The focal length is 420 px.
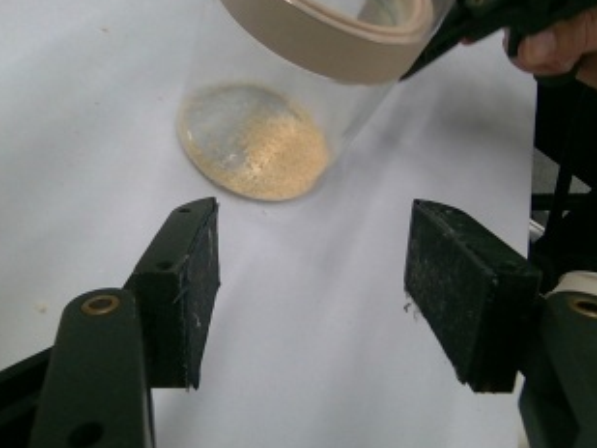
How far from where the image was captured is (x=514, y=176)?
289 millimetres

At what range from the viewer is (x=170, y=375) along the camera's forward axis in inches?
3.00

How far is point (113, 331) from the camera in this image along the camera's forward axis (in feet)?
0.202

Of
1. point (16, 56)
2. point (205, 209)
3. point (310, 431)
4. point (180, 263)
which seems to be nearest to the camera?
point (180, 263)

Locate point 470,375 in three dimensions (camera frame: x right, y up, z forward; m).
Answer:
(0.031, -0.028, 0.078)

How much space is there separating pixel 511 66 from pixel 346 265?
0.277 meters

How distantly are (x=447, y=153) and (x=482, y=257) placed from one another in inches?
8.28

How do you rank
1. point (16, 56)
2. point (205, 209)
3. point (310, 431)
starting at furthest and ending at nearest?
point (16, 56) → point (310, 431) → point (205, 209)

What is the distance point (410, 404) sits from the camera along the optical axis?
176mm

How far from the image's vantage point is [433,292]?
3.63 inches

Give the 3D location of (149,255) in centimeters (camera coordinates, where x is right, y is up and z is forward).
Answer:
(-2.8, -0.6, 7.7)

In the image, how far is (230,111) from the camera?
0.171 m

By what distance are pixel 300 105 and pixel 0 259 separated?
0.398 ft

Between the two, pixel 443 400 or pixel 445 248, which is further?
pixel 443 400

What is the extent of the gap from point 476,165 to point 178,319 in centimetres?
25.2

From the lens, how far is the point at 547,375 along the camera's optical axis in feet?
0.229

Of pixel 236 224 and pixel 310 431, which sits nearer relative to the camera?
pixel 310 431

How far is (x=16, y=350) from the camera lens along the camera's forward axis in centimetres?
12.7

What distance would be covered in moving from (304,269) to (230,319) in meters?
0.042

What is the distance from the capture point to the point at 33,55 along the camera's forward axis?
0.184m

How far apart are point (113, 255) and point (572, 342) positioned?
0.143 m

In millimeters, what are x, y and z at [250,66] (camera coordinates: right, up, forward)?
(-18, 59, 156)
